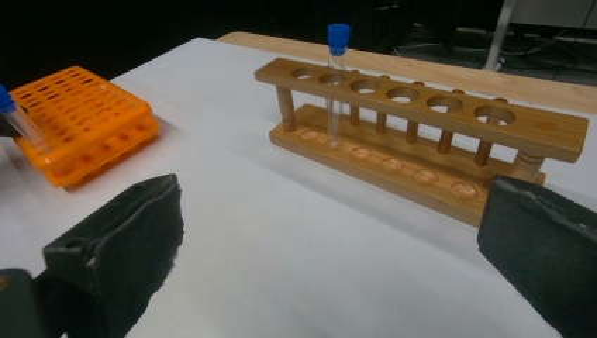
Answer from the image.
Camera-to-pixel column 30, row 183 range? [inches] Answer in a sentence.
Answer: The estimated depth of pixel column 30, row 183 from the camera is 13.7 inches.
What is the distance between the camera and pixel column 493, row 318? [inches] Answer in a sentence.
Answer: The scene depth at pixel column 493, row 318 is 7.2 inches.
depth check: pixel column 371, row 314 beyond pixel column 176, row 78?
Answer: No
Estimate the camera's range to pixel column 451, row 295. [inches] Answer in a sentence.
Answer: From the viewpoint of this photo, pixel column 451, row 295 is 7.7 inches away.
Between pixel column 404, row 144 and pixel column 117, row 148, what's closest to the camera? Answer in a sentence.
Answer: Between pixel column 404, row 144 and pixel column 117, row 148, the one closer to the camera is pixel column 404, row 144.
